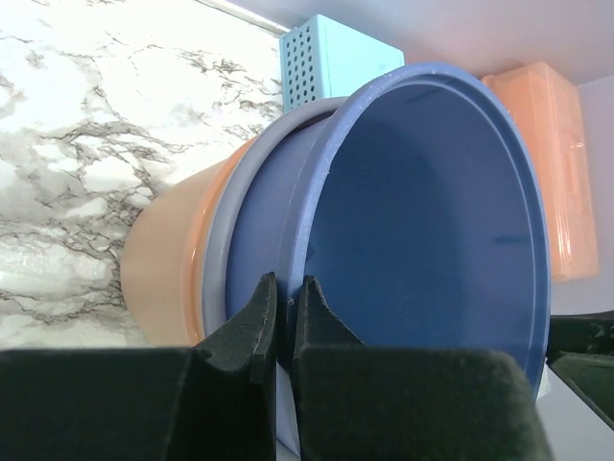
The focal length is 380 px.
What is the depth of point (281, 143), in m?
0.198
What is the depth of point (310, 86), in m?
0.529
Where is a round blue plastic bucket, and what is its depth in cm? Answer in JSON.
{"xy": [404, 201], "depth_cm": 29.8}
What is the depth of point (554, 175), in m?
0.655
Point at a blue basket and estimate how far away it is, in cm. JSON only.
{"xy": [329, 60], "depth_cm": 52.3}
